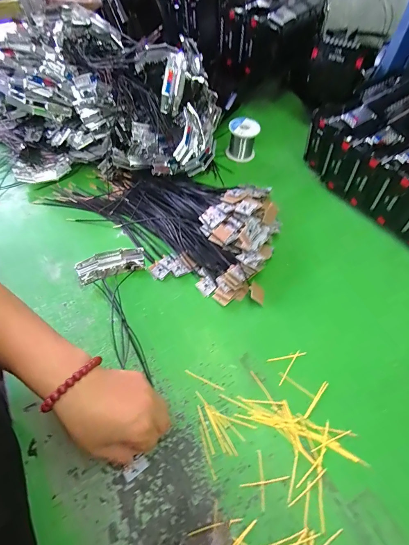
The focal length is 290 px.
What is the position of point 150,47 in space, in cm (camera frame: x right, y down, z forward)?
(-9.7, -40.1, 52.0)

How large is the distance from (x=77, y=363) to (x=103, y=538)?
171mm

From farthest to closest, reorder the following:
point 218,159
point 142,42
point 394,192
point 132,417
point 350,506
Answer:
point 218,159, point 142,42, point 394,192, point 350,506, point 132,417

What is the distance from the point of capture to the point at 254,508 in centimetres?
29.3

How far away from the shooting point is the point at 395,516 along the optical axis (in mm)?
296

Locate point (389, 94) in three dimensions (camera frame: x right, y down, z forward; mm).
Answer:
(337, -325, 533)

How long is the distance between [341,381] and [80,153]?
59.6 centimetres

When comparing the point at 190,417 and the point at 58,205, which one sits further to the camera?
the point at 58,205

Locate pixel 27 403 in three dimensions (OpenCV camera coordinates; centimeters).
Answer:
(-20.9, 15.5, 34.5)

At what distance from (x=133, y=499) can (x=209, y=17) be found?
0.88m

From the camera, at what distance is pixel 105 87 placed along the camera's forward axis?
49.5cm

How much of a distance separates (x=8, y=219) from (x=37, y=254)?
0.12 metres

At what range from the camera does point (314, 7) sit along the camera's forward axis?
2.074 feet

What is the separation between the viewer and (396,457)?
320mm

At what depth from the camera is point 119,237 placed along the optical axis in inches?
19.50

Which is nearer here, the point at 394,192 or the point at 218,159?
the point at 394,192

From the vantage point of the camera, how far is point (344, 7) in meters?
0.89

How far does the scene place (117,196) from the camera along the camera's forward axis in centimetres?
54.0

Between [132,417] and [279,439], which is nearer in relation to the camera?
[132,417]

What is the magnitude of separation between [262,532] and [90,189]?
57.0 cm

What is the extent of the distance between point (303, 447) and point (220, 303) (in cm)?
19.9

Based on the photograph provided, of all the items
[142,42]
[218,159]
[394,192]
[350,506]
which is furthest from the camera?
[218,159]

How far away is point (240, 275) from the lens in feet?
1.40
